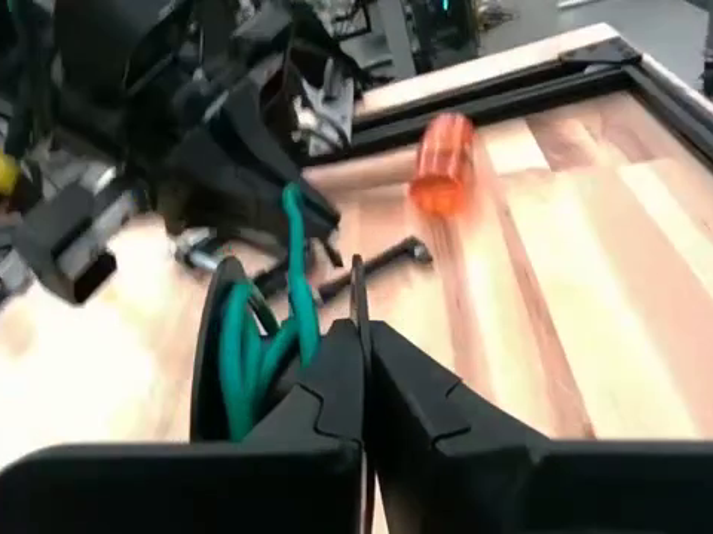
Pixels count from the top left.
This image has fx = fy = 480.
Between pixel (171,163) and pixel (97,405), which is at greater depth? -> Of pixel (171,163) and pixel (97,405), the one farther from the camera is pixel (97,405).
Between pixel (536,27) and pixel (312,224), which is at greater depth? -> Of pixel (536,27) and pixel (312,224), the one farther from the camera is pixel (536,27).
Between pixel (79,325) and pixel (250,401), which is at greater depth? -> Of pixel (79,325) and pixel (250,401), the one farther from the camera is pixel (79,325).
